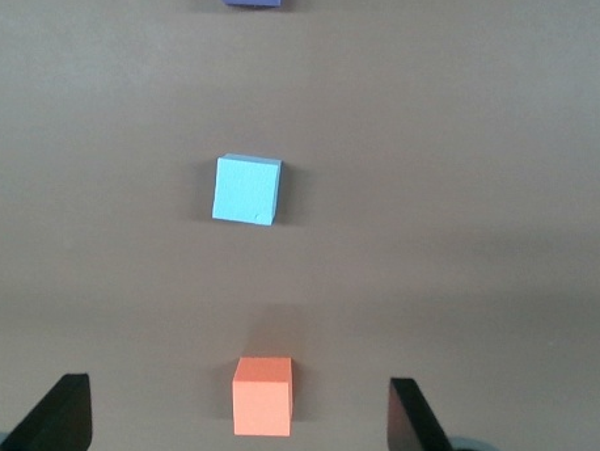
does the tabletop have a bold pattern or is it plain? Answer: it's plain, with no bold pattern on it.
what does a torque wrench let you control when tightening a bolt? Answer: how much turning force is applied
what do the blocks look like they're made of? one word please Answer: wood
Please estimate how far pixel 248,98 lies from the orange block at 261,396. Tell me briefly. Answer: Around 31.4 cm.
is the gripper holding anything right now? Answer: no, there's nothing between its fingers.
